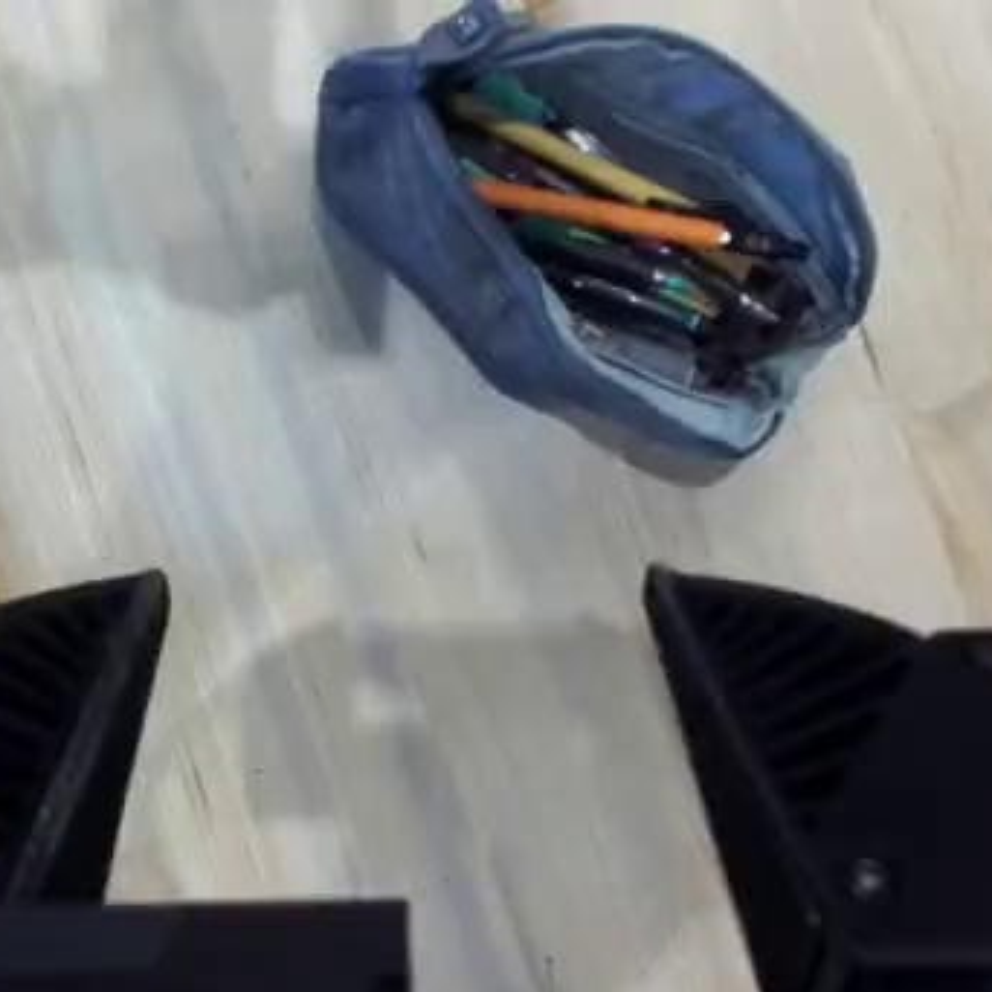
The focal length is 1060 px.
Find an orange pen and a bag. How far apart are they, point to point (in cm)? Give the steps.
Orange pen: at (700, 233), depth ≈ 41.0 cm
Bag: at (685, 117), depth ≈ 39.8 cm
Offset in the image plane ≈ 4.2 cm
Depth offset = 41.0 − 39.8 = 1.2 cm
Total distance = √(offset in the image plane² + depth offset²) = √(4.2² + 1.2²) = 4.4 cm
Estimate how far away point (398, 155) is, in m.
0.394
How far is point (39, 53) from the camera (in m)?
0.476
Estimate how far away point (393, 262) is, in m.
0.441
